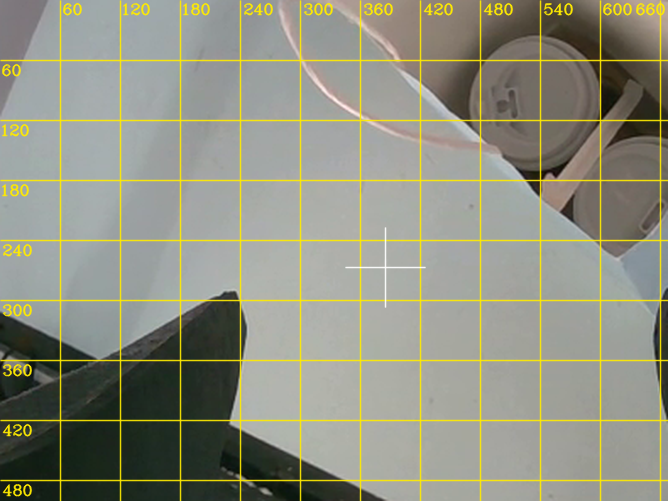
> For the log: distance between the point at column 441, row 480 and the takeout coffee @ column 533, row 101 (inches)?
12.0 inches.
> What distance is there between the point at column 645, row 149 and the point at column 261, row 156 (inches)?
15.2 inches.
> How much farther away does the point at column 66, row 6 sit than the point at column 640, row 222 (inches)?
17.7 inches.
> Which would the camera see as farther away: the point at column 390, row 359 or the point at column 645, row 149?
The point at column 390, row 359.
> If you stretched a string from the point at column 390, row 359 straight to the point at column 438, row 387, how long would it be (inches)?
1.9 inches.
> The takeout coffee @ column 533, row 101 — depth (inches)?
18.6 inches.
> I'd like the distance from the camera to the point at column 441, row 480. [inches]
22.7 inches.
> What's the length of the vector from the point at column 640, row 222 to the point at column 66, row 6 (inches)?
28.1 inches.
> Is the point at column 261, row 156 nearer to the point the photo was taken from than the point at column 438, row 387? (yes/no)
No.
